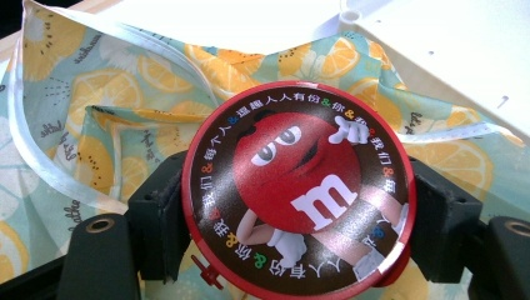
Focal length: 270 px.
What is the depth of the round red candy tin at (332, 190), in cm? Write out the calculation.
Real span ≈ 6.4 cm
Opposite edges: (183, 190), (414, 190)
Span in pixels = 414 − 183 = 231 px
Depth = focal length × real span ÷ span in pixels = 270 × 6.4 ÷ 231 = 7.5 cm
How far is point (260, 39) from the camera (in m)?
0.249
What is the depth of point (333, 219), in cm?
7.3
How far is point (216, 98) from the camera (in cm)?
13.9
